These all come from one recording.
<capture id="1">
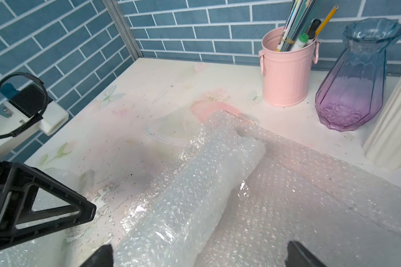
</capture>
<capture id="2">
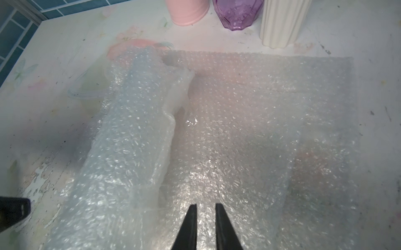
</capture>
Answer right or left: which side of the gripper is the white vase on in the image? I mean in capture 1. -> right
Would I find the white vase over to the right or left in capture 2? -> right
